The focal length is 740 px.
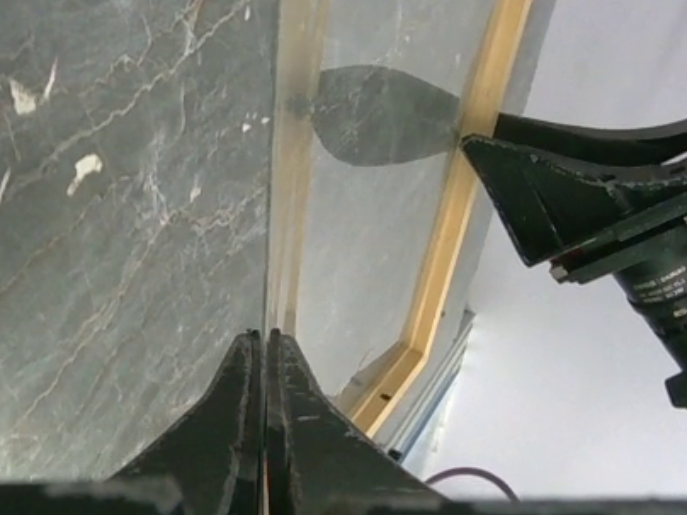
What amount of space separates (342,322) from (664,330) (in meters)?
0.186

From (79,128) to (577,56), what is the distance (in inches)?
22.33

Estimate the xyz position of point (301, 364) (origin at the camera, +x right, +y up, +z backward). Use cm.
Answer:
(-0.7, -1.8, -12.2)

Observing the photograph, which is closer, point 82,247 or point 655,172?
point 82,247

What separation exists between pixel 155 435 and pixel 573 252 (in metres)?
0.274

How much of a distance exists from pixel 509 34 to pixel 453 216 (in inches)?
4.41

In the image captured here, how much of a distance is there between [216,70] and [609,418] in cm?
69.7

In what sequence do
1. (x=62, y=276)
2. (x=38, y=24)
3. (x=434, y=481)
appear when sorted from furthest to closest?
(x=434, y=481) → (x=62, y=276) → (x=38, y=24)

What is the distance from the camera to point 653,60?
0.611 meters

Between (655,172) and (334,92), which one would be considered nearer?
(334,92)

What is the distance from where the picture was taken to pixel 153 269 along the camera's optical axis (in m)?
0.190

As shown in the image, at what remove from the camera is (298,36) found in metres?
0.217

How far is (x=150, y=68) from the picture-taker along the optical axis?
0.525 ft

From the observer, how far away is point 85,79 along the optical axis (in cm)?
14.2

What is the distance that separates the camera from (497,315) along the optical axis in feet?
2.571

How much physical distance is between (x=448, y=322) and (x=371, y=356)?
0.725ft

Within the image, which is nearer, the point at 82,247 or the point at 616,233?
the point at 82,247

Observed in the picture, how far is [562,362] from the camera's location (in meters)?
0.775

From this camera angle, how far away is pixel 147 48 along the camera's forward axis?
157 millimetres

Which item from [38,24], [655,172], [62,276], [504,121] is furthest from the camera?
[504,121]

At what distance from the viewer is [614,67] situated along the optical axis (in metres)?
0.626

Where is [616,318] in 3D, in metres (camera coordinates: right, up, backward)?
(0.258, -0.058, -0.730)

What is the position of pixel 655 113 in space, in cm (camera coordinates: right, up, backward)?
(25.4, 11.9, -62.7)
